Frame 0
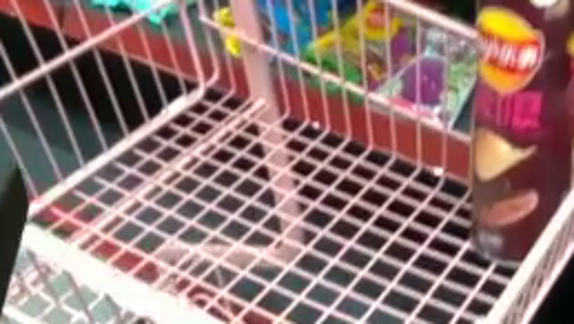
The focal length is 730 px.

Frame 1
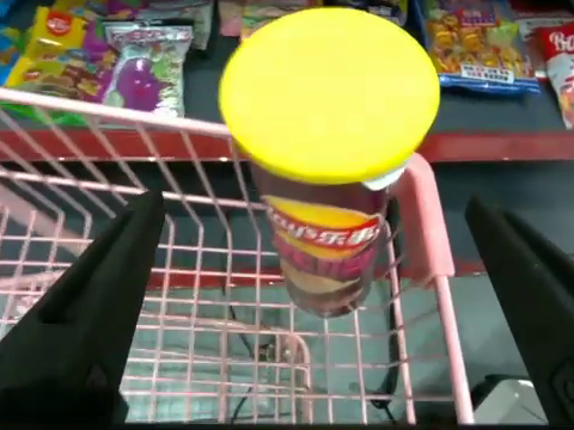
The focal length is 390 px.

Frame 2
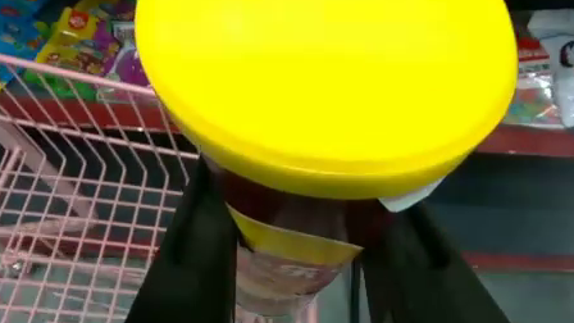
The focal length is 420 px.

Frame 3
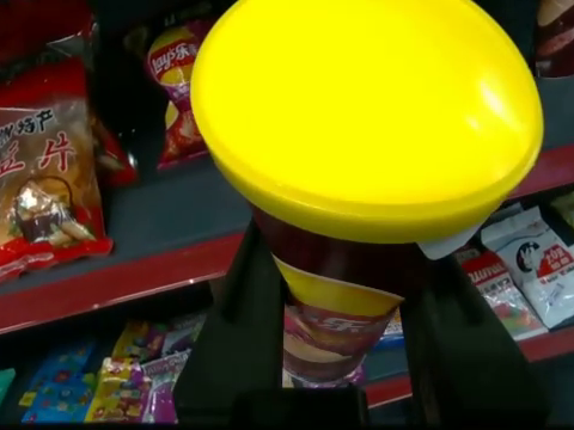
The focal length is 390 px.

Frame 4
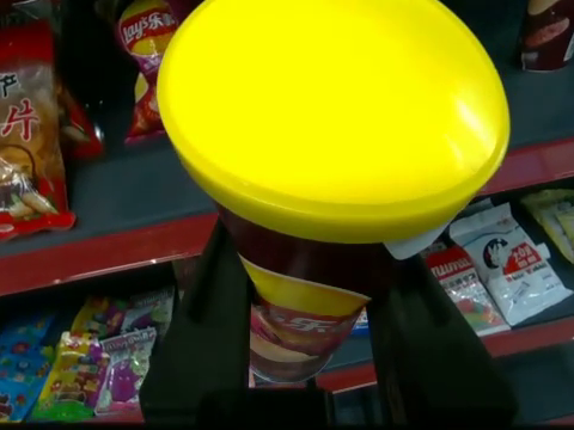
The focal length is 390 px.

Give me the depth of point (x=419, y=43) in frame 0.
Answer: 87.9 cm
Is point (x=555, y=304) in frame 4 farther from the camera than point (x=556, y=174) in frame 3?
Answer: yes
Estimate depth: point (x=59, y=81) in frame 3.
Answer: 48.8 cm
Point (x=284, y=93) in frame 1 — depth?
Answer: 11.6 cm
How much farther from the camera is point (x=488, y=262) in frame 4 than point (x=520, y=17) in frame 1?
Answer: 12.1 cm
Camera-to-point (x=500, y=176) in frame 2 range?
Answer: 110.8 cm
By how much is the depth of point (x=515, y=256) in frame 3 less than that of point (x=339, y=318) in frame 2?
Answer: 26.2 cm
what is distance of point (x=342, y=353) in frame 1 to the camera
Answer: 88.6 cm
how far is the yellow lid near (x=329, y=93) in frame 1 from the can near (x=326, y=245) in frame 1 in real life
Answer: 5.8 cm
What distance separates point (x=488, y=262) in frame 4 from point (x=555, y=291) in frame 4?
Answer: 12.1 cm
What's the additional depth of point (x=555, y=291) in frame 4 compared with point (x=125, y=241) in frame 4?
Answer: 33.9 cm
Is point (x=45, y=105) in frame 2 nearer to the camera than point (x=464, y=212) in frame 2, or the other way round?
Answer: point (x=45, y=105) in frame 2
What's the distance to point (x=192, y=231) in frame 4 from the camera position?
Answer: 36.2 cm
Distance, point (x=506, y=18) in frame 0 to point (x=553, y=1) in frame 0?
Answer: 2.5 cm
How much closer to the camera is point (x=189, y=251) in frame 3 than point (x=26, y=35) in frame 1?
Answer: 11.1 cm
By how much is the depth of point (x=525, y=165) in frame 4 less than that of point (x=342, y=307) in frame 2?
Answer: 60.7 cm
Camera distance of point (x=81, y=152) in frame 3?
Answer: 46.0 cm
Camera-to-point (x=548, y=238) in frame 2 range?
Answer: 104.5 cm
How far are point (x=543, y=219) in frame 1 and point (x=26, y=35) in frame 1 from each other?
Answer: 106.9 cm
